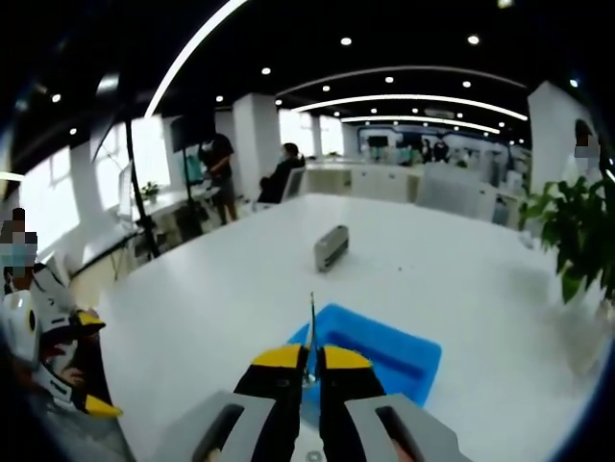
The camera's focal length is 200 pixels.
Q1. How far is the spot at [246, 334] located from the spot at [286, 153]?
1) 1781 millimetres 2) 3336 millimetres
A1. 1) 1781 millimetres

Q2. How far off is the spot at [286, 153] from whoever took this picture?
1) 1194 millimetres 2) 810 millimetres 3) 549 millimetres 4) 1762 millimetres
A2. 4) 1762 millimetres

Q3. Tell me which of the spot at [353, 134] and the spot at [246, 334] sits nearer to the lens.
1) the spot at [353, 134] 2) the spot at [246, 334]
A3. 2) the spot at [246, 334]

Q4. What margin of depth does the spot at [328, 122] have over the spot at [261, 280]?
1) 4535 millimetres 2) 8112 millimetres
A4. 1) 4535 millimetres

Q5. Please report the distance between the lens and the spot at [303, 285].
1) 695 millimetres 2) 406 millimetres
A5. 2) 406 millimetres

